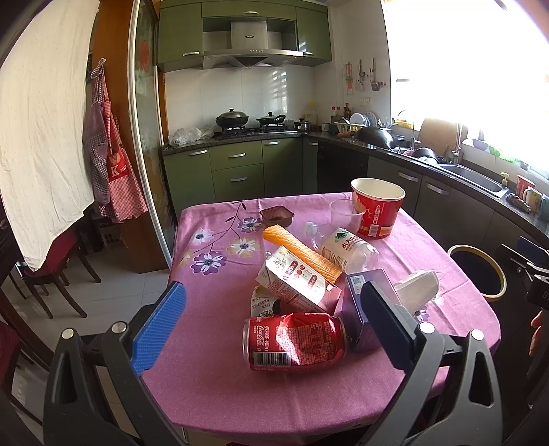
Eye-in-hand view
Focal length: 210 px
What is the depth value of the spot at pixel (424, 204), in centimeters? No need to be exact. 80cm
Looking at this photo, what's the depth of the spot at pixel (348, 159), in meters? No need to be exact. 1.30m
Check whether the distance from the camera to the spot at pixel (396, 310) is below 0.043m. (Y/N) N
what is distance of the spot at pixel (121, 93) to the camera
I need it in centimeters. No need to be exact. 78cm
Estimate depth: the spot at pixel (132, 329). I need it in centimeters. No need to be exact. 7cm
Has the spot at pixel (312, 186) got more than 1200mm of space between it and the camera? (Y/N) Y
